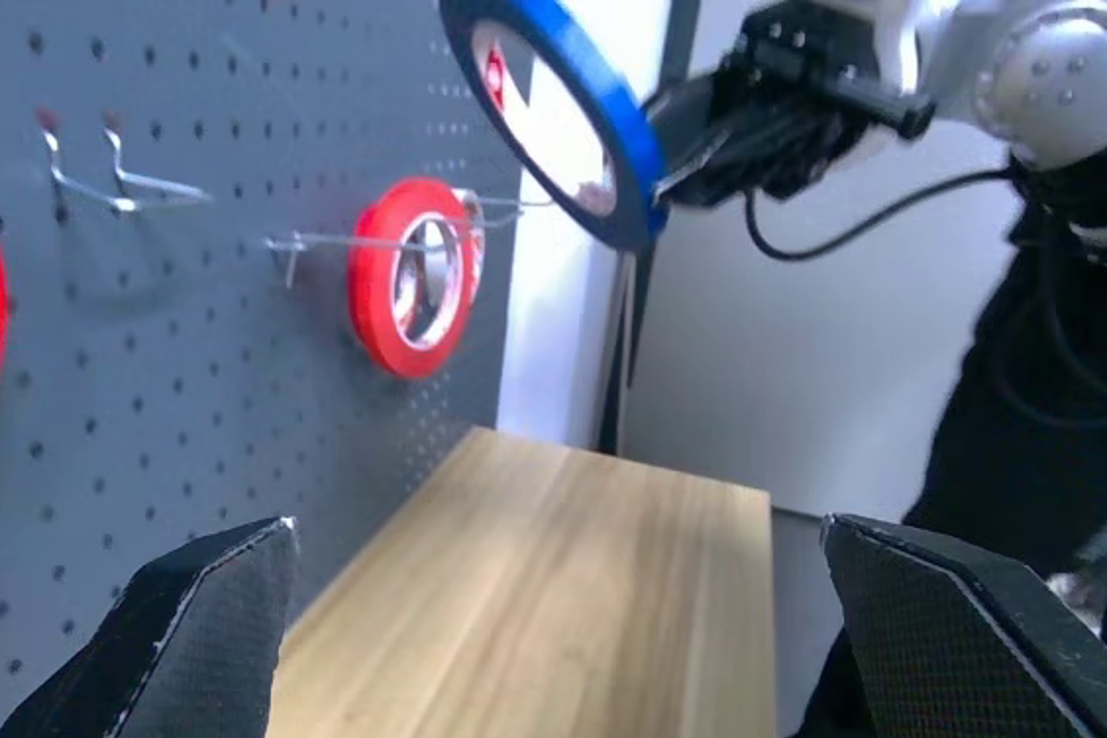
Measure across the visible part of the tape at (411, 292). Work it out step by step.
Physical size ≈ 11.2 cm
Endpoints: (411, 179), (411, 377)
Size in the image = 377 − 179 = 198 px
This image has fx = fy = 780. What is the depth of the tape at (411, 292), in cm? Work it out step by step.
Depth = focal length × physical size / size in the image = 780 × 11.2 / 198 = 44.1 cm
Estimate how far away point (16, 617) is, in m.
0.259
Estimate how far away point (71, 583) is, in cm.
28.0
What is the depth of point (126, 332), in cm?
27.6
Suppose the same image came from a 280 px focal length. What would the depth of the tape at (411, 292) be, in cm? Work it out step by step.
Depth = focal length × physical size / size in the image = 280 × 11.2 / 198 = 15.8 cm
